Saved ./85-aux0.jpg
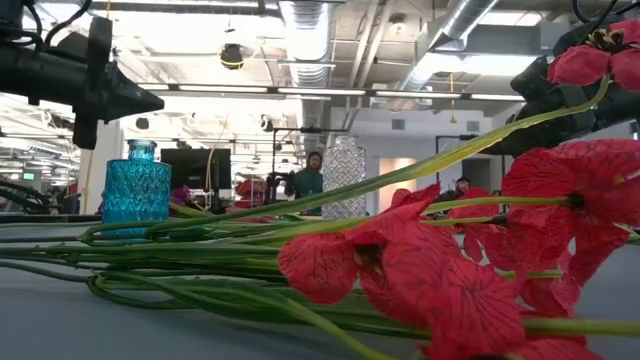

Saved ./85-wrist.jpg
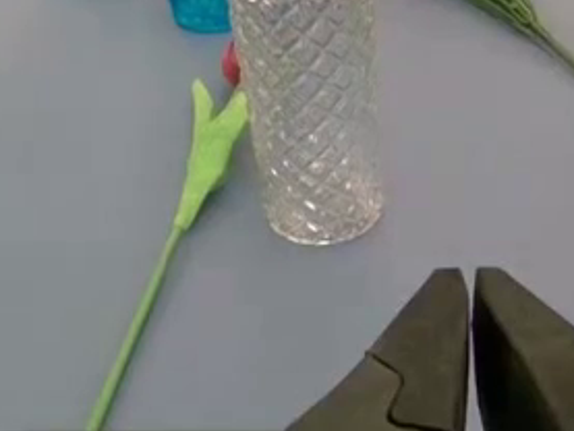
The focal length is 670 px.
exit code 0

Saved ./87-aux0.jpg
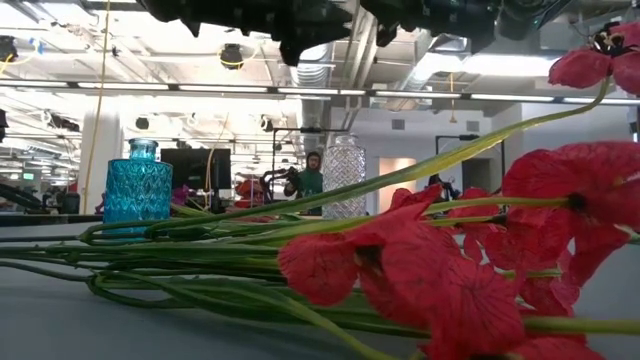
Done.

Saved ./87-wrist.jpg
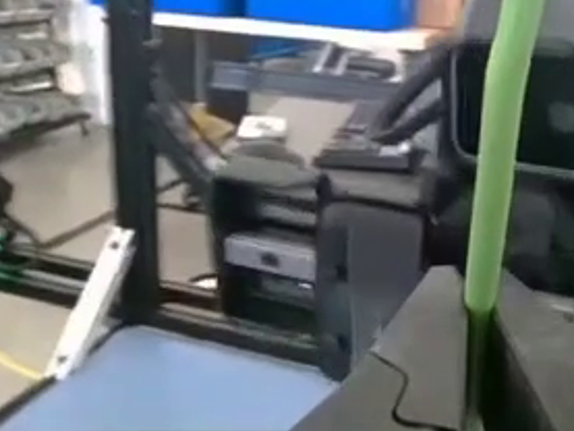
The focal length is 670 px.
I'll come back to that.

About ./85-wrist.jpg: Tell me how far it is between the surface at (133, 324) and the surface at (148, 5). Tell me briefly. About 31.7 centimeters, straight-line.
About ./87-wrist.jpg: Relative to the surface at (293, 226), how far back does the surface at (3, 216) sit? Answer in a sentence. That's about 64.6 centimeters.
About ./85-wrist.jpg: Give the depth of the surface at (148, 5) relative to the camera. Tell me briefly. 51.4 centimeters from the camera.
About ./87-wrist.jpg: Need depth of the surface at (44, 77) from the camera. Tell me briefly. 434.5 centimeters from the camera.
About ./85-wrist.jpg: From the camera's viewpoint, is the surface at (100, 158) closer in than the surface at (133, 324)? no
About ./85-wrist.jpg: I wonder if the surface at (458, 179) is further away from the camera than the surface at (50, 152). no
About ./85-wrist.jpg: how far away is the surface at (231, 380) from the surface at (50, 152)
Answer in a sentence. They're about 18.8 centimeters apart.
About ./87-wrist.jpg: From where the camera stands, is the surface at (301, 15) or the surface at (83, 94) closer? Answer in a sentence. The closer one is the surface at (301, 15).
